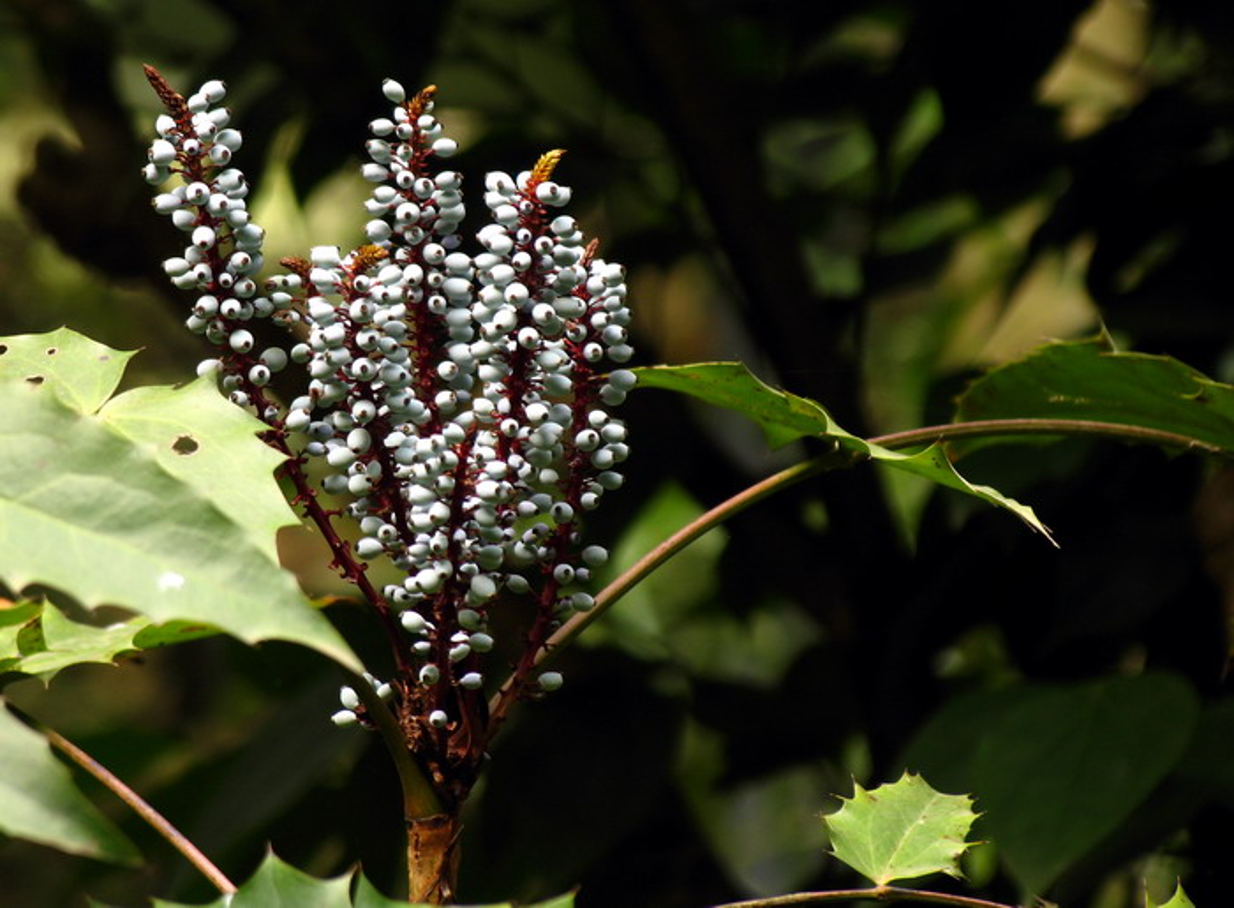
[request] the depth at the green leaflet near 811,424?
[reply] 64.3 centimetres.
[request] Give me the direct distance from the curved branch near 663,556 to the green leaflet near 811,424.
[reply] 6.3 centimetres.
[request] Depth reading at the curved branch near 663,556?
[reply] 62.5 centimetres.
